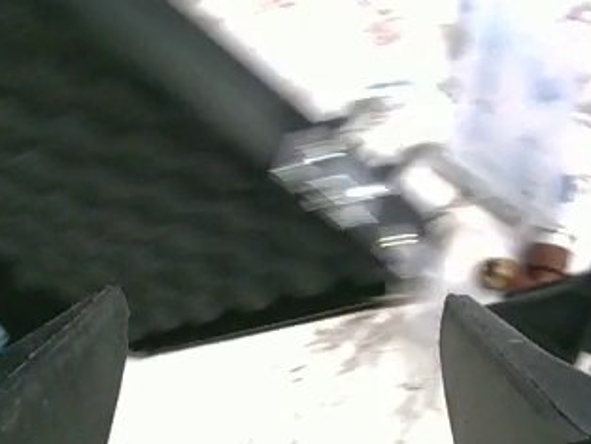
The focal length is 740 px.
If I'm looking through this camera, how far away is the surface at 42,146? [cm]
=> 24.8 cm
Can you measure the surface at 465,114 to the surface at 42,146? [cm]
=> 40.7 cm
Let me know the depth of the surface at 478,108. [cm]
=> 59.6 cm
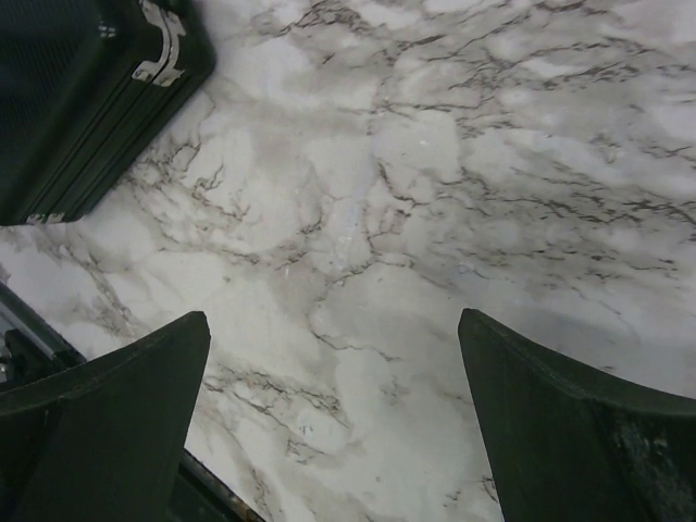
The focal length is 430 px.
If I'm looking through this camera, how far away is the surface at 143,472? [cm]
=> 9.9 cm
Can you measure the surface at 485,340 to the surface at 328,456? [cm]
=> 16.3 cm
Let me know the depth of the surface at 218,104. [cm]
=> 25.2 cm
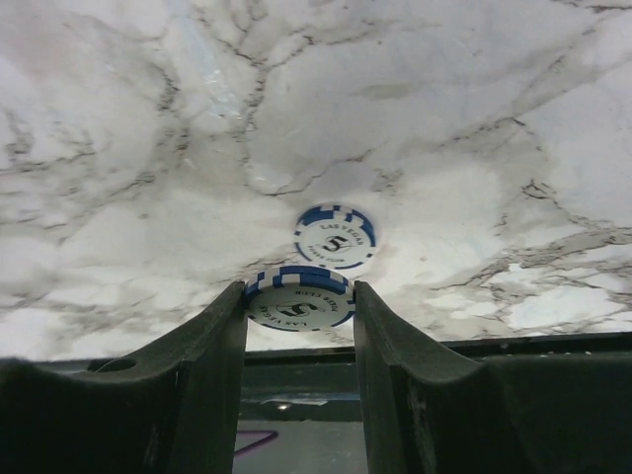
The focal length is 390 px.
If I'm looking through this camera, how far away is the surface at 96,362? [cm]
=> 37.0 cm
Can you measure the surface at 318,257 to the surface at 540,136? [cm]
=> 11.2 cm
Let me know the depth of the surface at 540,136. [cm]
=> 14.1 cm
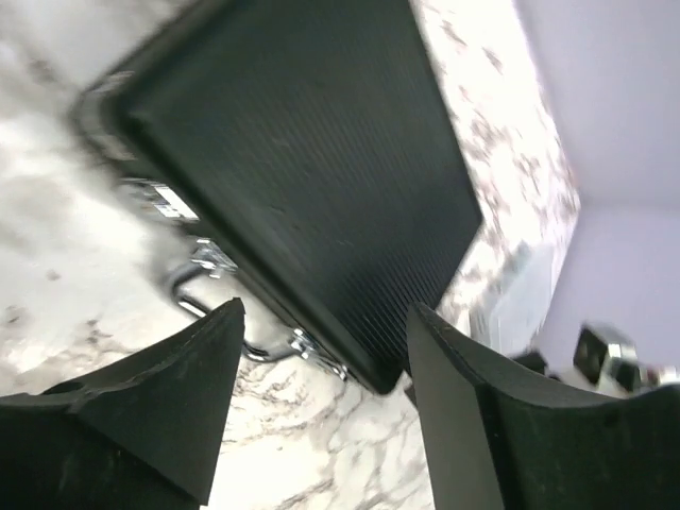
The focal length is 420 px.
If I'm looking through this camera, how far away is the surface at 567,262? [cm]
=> 92.6 cm
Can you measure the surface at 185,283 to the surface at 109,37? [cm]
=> 13.5 cm
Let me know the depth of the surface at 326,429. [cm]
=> 39.9 cm
